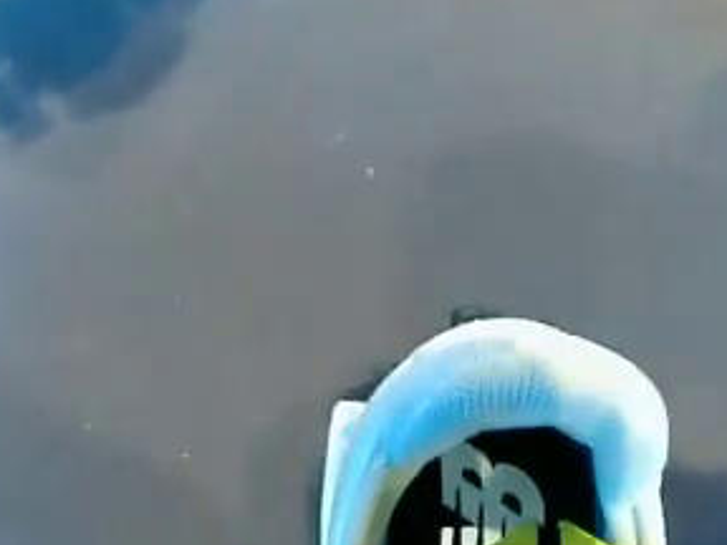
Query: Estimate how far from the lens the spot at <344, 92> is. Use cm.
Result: Close to 23.6 centimeters.
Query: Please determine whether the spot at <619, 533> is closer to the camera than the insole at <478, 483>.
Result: yes
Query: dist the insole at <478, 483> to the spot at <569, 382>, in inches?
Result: Best guess: 2.1 inches.
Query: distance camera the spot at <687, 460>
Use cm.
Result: About 17.2 centimeters.
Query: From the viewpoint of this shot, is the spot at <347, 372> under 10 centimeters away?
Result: no
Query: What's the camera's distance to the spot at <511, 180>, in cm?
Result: Its depth is about 21.9 centimeters.
